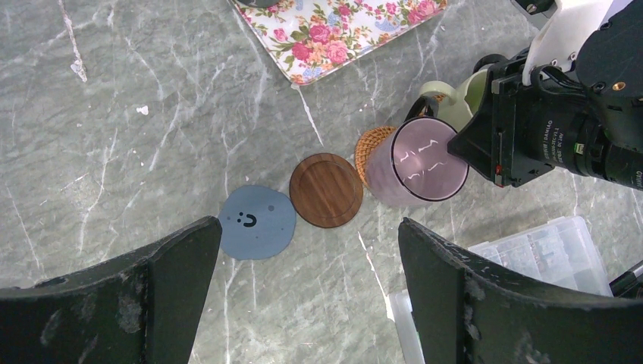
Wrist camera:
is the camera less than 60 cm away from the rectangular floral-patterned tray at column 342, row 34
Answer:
yes
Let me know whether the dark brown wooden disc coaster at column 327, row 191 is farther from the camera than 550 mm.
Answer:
no
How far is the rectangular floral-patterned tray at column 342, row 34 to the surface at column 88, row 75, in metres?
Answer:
approx. 0.310 m
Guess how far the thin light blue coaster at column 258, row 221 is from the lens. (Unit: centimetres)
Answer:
approx. 36.6 cm
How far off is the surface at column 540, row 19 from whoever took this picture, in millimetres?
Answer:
approx. 222 mm
